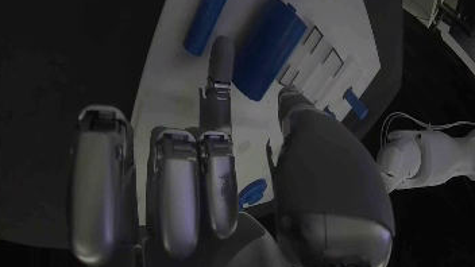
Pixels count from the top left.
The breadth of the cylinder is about 3.3 cm.
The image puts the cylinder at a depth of 11.8 cm.
